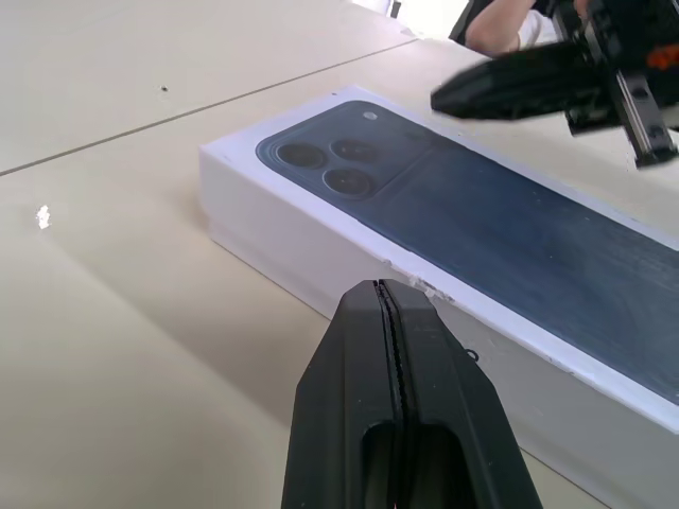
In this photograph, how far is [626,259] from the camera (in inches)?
5.66

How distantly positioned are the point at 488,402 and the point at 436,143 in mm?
131

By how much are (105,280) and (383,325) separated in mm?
105

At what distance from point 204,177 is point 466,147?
0.353 feet

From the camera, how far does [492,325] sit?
0.106 meters

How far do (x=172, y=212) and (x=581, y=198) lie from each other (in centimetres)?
16.5

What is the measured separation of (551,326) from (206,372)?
96mm

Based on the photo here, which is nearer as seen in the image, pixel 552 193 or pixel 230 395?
pixel 230 395

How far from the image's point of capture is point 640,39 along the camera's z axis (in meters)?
0.169

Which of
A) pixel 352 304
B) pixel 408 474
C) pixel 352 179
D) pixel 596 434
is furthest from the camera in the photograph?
pixel 352 179

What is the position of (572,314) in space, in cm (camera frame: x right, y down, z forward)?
(6.4, 1.6, 11.4)

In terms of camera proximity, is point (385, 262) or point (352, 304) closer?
point (352, 304)

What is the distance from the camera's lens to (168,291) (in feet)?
0.455

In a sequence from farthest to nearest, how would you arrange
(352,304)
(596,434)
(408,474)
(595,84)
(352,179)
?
(595,84) → (352,179) → (596,434) → (352,304) → (408,474)

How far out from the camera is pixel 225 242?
0.512 feet

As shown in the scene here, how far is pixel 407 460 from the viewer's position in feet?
0.198

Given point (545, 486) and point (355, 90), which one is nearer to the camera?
point (545, 486)

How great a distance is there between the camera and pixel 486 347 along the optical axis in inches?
4.31

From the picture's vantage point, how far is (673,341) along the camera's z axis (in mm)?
115

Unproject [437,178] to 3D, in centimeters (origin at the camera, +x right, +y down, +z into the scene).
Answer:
(3.5, -2.8, 15.2)

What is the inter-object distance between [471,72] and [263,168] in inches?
5.22

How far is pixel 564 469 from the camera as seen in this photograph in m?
0.120

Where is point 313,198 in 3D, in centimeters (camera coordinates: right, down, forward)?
(-0.8, -1.7, 12.7)
